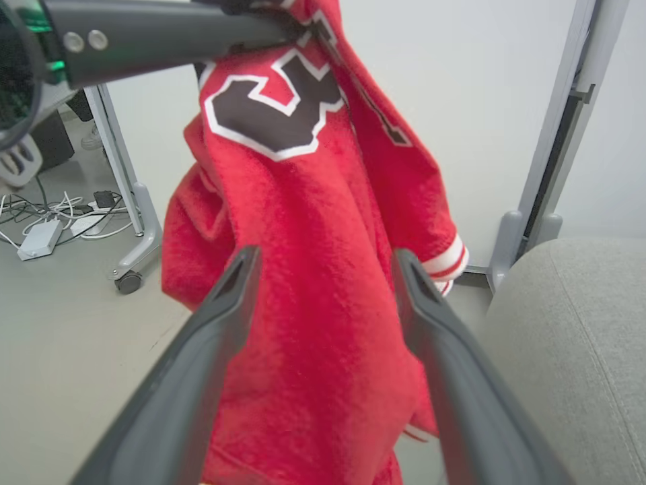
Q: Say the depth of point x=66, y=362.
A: Roughly 712 mm.
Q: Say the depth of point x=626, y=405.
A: Roughly 239 mm.
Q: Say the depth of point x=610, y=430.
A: Roughly 235 mm.
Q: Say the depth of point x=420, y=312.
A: Roughly 81 mm.
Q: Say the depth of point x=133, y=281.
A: Roughly 891 mm.
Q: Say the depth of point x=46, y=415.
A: Roughly 610 mm.
